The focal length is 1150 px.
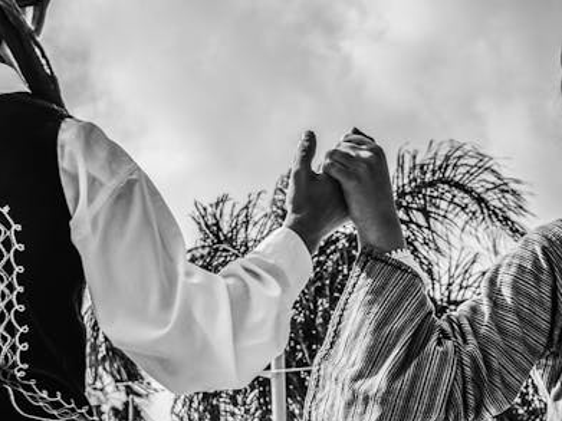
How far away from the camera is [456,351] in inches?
76.9

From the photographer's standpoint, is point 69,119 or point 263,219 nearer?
point 69,119

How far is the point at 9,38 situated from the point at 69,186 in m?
0.35

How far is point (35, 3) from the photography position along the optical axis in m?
2.49

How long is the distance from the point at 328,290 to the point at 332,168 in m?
5.72

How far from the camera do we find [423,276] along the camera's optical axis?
2.10 meters

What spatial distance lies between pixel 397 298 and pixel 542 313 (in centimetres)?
25

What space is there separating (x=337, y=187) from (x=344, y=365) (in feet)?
1.37

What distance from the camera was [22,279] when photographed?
6.75 ft

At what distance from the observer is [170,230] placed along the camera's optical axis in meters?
2.19

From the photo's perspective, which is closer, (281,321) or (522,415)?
(281,321)

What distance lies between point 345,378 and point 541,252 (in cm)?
41

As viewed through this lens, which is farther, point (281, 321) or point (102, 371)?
point (102, 371)

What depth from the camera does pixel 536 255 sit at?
2021mm

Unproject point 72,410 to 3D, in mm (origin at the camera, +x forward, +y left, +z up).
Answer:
(2061, 372, -356)

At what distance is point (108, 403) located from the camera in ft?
30.3

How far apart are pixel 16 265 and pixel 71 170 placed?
214mm

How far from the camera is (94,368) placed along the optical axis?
8.37m

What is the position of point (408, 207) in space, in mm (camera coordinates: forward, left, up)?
(7987, -888, 20)

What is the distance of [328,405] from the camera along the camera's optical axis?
6.53ft

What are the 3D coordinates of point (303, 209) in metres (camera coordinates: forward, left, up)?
(2.31, -0.05, 0.00)
